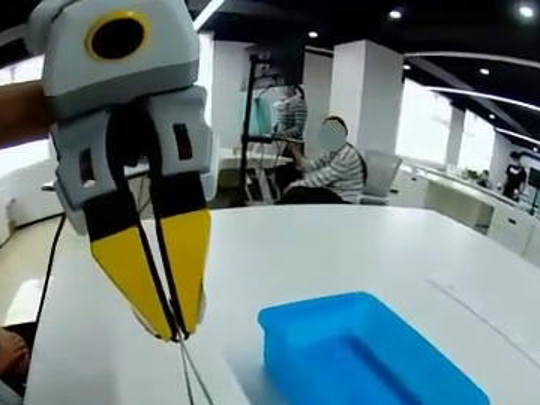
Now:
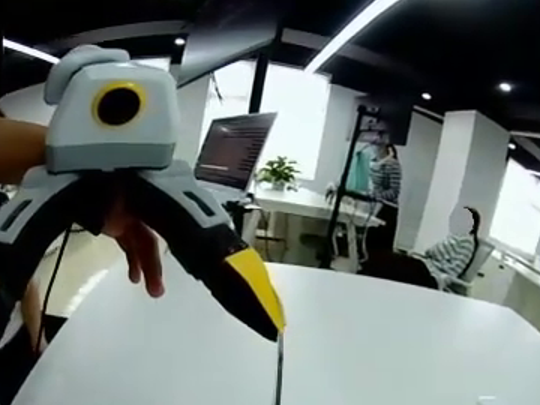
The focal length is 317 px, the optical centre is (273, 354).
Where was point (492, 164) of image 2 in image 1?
[389, 86]
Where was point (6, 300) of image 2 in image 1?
moved
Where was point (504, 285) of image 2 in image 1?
[420, 195]
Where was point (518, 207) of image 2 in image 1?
[420, 122]
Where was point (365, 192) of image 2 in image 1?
[269, 135]
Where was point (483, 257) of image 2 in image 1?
[392, 173]
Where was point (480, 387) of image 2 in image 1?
[425, 270]
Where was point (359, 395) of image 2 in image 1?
[330, 290]
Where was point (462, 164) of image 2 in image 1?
[358, 91]
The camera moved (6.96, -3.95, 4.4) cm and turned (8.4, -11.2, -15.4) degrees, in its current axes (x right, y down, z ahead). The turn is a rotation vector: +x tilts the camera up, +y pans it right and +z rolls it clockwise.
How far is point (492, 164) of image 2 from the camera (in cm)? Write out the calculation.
Match in image 1: (389, 86)
Lens distortion: too large to triangulate
Depth by eye ≈ 287.5 cm
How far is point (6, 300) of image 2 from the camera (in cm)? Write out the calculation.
Match in image 1: it moved, so can't triangulate
Depth by eye ≈ 10.8 cm
